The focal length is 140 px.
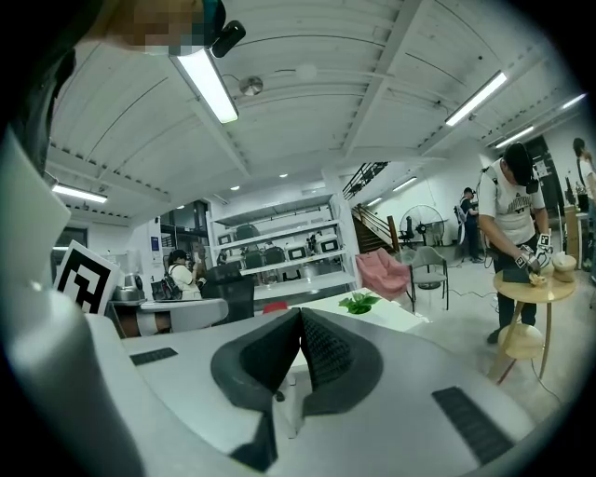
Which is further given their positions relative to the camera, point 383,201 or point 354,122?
point 383,201

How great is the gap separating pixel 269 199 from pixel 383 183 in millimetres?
4594

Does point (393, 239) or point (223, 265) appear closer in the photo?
point (223, 265)

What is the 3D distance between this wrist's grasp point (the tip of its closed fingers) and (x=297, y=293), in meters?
1.871

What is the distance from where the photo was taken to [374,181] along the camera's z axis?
4.539 meters

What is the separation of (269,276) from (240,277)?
9.948 feet

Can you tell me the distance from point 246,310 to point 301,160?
2.589 m

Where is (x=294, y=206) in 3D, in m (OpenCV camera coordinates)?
(-0.089, -0.547, 2.233)

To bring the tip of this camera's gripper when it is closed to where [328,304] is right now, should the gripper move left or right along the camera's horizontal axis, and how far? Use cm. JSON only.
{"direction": "right", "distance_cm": 20.5}

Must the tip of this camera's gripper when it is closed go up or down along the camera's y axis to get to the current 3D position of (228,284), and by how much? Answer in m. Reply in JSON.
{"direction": "down", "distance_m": 0.351}

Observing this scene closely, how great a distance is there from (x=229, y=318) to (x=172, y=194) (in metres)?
3.156

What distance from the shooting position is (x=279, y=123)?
5.361 ft

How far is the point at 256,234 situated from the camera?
2.080 metres

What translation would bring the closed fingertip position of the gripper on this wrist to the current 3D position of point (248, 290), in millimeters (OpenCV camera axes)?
(-454, 391, 1056)

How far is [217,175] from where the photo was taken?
2.464 m

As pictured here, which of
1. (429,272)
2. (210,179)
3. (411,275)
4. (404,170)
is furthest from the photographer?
(404,170)

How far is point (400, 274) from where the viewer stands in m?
1.796

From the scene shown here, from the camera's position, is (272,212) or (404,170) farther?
(404,170)

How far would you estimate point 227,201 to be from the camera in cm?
593.3

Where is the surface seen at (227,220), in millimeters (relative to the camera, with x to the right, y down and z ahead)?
(-1134, -309, 2043)

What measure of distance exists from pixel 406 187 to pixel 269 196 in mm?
5437

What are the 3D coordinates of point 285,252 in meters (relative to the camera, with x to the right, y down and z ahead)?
(-0.200, 0.174, 1.883)

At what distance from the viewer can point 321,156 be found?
8.113 ft

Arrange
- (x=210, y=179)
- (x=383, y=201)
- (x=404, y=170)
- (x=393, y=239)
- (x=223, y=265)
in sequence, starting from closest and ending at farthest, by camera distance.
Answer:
(x=223, y=265)
(x=210, y=179)
(x=404, y=170)
(x=393, y=239)
(x=383, y=201)

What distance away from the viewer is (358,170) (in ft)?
19.047

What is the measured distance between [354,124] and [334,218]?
1586mm

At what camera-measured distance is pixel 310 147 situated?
2332 mm
